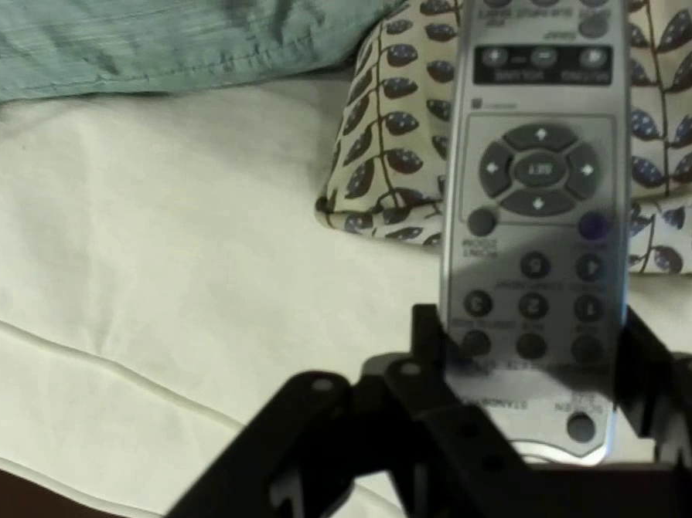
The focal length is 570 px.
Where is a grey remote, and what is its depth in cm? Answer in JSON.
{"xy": [534, 280], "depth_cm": 15.0}
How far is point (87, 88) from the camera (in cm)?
33.1
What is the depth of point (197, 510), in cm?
8.4
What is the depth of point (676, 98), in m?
0.24
